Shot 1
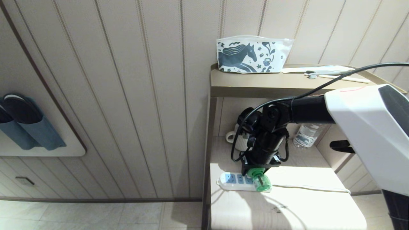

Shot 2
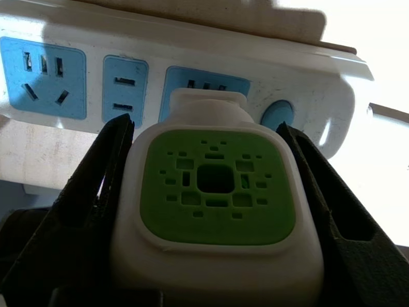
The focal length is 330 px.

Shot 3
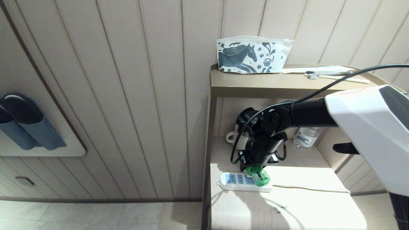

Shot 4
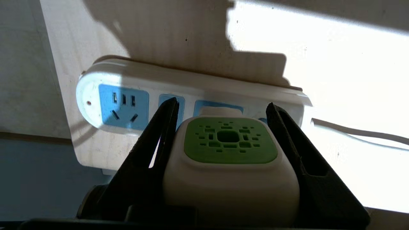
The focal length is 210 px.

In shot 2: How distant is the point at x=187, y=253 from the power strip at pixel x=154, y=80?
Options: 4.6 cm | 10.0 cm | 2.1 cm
10.0 cm

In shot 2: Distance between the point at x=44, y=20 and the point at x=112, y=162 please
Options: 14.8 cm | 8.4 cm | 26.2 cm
8.4 cm

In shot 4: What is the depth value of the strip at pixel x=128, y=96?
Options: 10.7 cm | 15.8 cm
15.8 cm

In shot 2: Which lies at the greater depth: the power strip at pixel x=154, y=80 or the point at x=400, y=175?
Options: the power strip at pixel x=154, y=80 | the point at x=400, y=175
the point at x=400, y=175

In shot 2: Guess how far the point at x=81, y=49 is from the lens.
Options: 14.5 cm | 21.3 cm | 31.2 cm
14.5 cm

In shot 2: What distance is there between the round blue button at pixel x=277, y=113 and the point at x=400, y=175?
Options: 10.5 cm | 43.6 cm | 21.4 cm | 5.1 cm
10.5 cm

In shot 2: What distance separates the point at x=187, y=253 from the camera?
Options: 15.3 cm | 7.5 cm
7.5 cm

